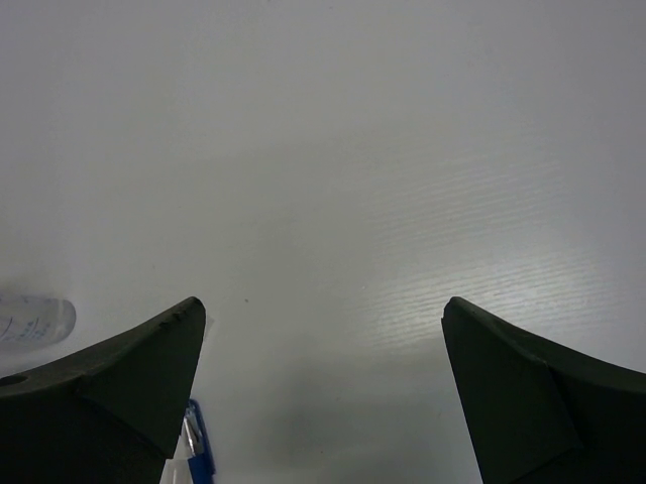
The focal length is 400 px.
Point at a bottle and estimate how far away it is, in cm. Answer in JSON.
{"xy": [32, 322], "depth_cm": 26.4}
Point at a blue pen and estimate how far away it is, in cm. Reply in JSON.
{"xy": [200, 464], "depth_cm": 23.6}
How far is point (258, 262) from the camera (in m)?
0.264
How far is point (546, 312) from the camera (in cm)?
21.3
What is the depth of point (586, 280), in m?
0.212
